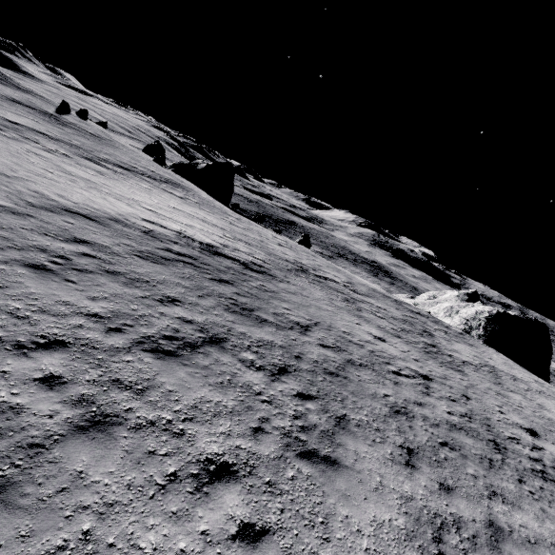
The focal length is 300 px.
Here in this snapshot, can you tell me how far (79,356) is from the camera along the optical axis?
19.8 ft

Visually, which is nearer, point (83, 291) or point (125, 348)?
point (125, 348)

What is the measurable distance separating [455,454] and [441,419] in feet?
6.28

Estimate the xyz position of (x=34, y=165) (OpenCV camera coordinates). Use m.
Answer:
(-13.06, -6.02, 16.18)

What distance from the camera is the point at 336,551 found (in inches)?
195

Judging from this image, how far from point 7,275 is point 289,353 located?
26.5 ft

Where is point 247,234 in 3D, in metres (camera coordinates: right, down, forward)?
(-2.67, -3.71, 26.58)

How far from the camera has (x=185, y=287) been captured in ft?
36.8

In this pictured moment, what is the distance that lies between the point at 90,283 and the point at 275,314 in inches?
276

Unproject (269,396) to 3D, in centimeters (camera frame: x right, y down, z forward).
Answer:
(-20, 305, 777)

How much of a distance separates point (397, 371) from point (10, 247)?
14716 mm

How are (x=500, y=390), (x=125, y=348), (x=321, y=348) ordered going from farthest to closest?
(x=500, y=390), (x=321, y=348), (x=125, y=348)

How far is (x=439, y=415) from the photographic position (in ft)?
38.0

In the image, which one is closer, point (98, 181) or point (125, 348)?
point (125, 348)

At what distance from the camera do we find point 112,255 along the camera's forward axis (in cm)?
1081

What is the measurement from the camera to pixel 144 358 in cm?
686

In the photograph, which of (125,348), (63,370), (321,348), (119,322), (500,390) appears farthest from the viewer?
(500,390)

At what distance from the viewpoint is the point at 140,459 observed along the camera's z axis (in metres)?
4.78

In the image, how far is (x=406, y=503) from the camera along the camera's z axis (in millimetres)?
6657

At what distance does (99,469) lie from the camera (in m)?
4.36

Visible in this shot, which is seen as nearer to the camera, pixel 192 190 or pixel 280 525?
pixel 280 525

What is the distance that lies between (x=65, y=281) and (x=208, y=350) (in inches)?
168

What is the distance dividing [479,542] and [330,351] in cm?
659
